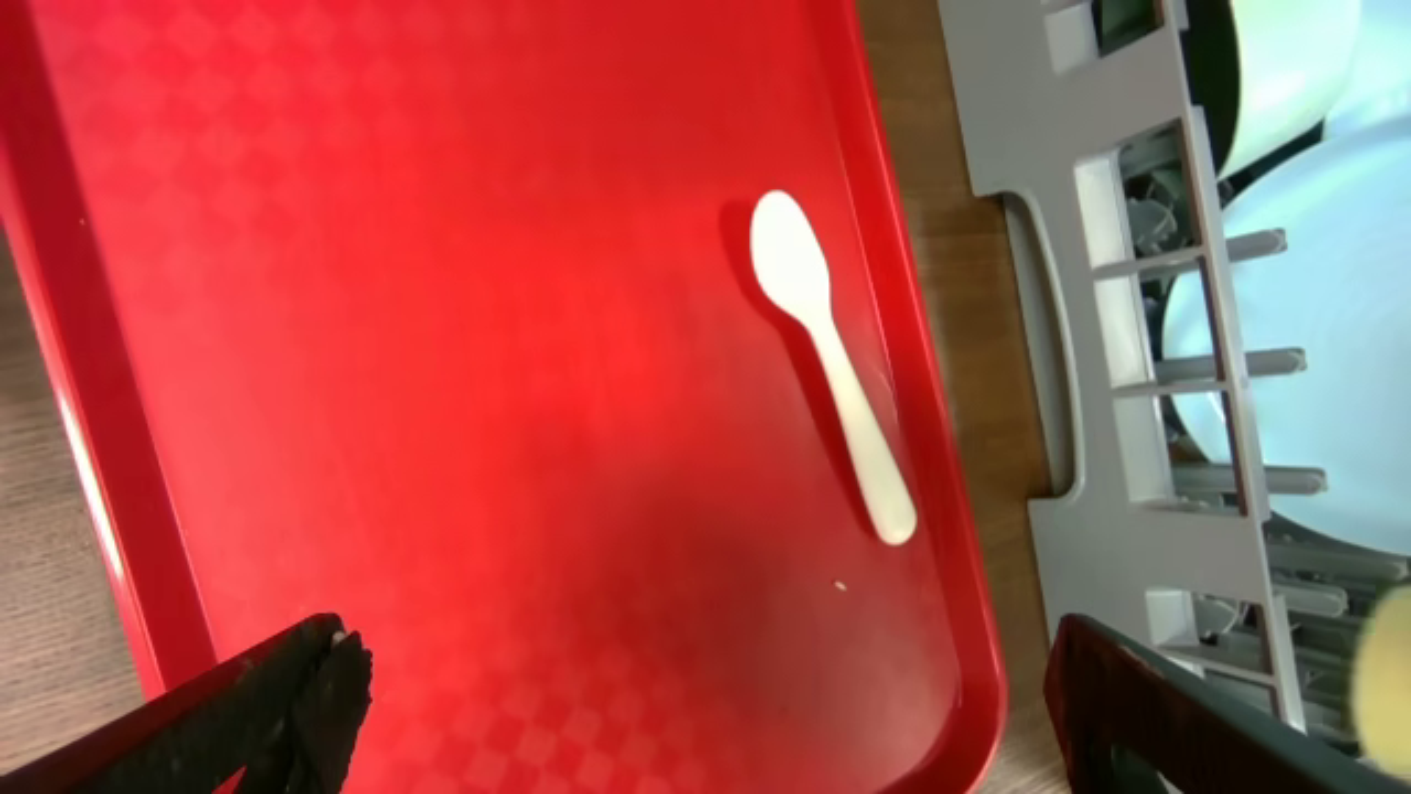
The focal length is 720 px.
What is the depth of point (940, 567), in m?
0.326
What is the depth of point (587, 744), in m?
0.262
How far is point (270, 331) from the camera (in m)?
0.227
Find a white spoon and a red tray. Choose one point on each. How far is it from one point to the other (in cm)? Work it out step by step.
White spoon: at (852, 402), depth ≈ 30.1 cm
Red tray: at (331, 331), depth ≈ 23.4 cm
Gap in the image plane ≈ 18.6 cm
Depth gap = 30.1 - 23.4 = 6.7 cm
Straight-line distance = sqrt(gap in the image plane^2 + depth gap^2) = sqrt(18.6^2 + 6.7^2) = 19.8 cm
